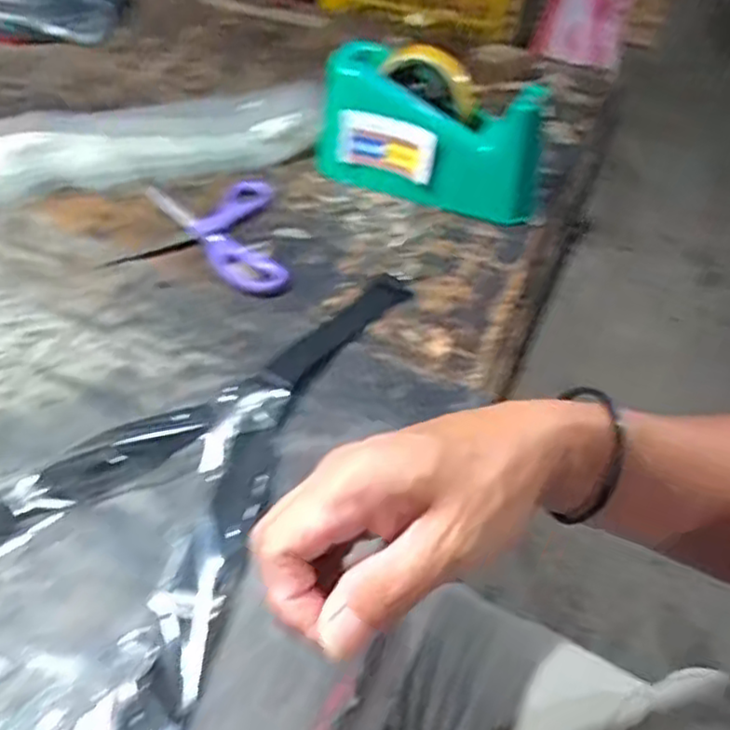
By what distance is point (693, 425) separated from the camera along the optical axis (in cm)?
33.2

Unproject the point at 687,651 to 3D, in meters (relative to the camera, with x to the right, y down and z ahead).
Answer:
(0.536, 0.475, 1.205)

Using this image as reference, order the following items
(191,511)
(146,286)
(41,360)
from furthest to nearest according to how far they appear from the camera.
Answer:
(146,286) > (41,360) > (191,511)

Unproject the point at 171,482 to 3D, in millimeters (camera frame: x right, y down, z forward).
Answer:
(-113, 69, 425)

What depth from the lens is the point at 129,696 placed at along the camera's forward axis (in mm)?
342

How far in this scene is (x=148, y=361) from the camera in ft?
1.64

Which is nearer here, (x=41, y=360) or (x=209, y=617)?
(x=209, y=617)

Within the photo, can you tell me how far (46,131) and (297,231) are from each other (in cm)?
26.6

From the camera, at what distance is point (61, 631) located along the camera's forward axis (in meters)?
0.37

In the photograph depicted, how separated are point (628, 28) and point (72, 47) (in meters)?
0.77

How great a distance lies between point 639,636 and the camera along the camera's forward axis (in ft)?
3.98

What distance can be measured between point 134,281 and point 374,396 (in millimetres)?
211

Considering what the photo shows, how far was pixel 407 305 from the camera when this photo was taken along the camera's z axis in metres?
0.55

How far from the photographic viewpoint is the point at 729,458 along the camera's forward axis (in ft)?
1.09

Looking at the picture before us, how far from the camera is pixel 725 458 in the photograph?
13.07 inches

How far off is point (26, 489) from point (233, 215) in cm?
29.4

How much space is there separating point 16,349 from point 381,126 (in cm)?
33.3

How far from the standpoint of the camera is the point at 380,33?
101.8 cm

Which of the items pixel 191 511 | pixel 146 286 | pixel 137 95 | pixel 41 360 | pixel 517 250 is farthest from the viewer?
pixel 137 95

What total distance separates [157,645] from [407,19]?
2.809 feet

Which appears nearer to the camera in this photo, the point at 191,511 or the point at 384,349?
the point at 191,511

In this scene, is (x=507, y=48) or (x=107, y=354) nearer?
(x=107, y=354)

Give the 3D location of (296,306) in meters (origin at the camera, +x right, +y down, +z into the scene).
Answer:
(-0.051, -0.044, 0.545)
